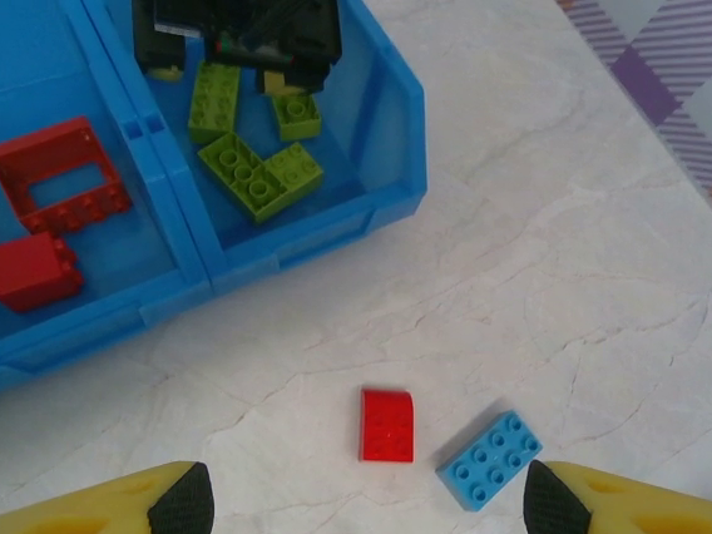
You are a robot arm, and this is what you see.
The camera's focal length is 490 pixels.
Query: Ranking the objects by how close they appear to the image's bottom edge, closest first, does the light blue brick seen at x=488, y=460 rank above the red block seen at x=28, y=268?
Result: yes
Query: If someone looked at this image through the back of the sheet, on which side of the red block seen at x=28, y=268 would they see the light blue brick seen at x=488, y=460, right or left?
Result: left
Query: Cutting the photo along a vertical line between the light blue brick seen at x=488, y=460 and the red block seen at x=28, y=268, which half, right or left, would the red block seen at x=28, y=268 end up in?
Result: left
